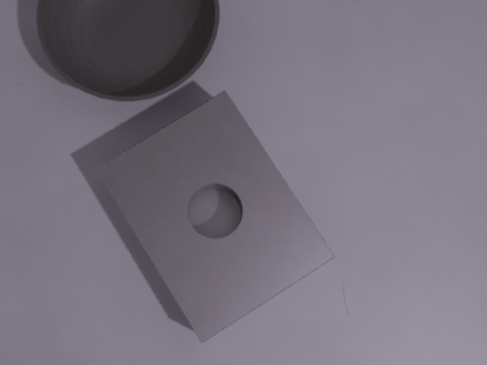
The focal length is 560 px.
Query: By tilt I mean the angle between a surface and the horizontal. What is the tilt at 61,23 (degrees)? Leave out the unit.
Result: 49
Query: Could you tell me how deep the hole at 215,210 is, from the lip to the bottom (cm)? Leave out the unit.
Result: 2.6
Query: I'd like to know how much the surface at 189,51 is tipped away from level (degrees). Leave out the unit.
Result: 40
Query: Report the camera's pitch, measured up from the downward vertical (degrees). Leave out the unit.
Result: 10
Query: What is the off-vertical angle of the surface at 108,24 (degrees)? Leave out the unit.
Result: 90
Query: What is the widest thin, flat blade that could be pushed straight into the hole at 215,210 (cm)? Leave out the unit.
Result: 3.5
